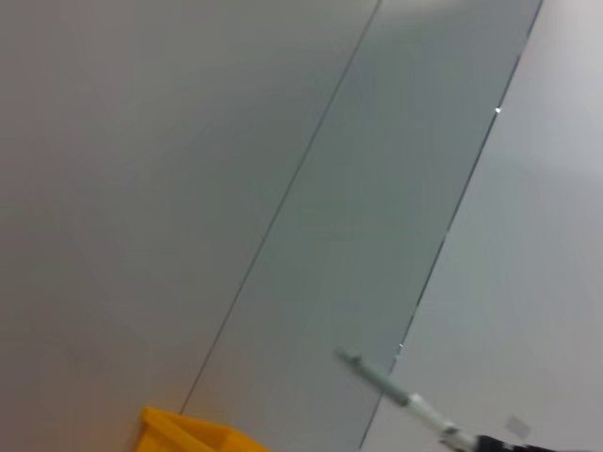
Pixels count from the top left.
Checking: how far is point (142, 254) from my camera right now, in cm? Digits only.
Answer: 48.4
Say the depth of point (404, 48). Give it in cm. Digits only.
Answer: 72.1
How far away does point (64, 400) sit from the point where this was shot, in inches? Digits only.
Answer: 17.9
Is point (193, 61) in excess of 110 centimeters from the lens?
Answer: No.
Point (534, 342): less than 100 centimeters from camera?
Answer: Yes.
